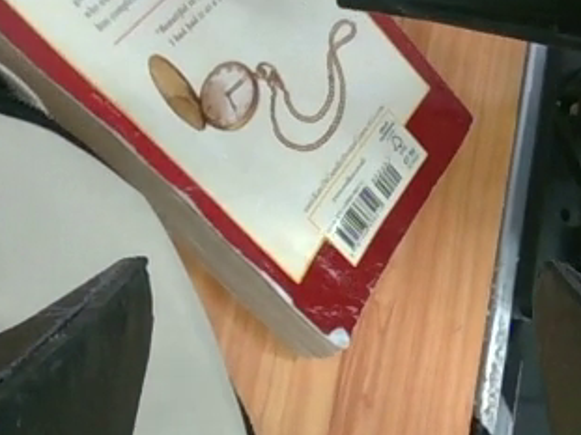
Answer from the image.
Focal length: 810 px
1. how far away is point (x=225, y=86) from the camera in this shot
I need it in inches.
That's 11 inches.
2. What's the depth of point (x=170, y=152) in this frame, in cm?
Maybe 26 centimetres.
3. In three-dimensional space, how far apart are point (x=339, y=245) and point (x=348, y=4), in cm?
11 centimetres
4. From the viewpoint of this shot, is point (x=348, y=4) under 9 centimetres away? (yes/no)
No
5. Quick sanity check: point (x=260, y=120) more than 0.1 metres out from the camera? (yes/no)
Yes
